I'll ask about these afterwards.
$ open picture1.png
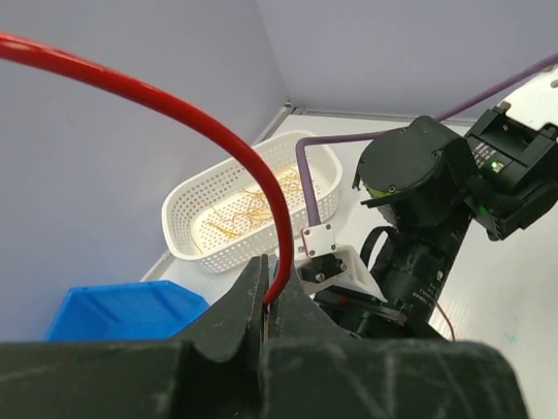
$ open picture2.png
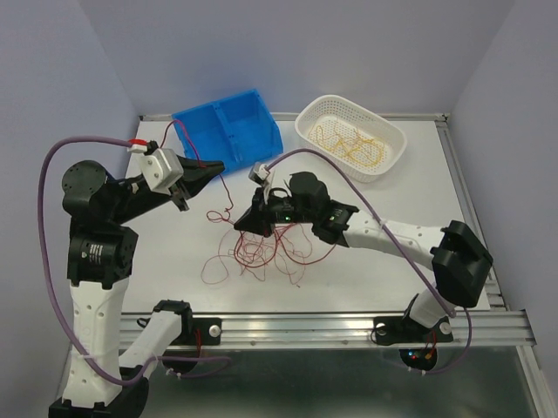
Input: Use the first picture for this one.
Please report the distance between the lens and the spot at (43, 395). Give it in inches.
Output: about 1.2 in
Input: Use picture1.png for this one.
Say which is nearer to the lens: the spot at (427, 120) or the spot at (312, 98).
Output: the spot at (427, 120)
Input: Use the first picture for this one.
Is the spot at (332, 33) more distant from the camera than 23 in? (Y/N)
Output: Y
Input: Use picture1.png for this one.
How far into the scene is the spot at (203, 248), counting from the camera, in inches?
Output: about 32.6 in
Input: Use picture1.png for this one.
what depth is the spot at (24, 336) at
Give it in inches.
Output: about 26.2 in
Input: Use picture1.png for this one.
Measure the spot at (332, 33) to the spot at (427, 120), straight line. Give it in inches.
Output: about 28.5 in
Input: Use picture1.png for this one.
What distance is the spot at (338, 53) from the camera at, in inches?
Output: about 37.9 in
